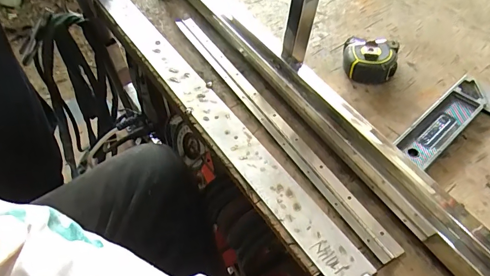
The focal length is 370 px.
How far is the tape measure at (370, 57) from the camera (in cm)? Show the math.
Opposite edges: (342, 60), (397, 60)
Physical span ~ 7.8 cm
Span in pixels = 397 - 342 = 55 px
Depth = focal length * physical span / span in pixels = 370 * 7.8 / 55 = 52.5 cm
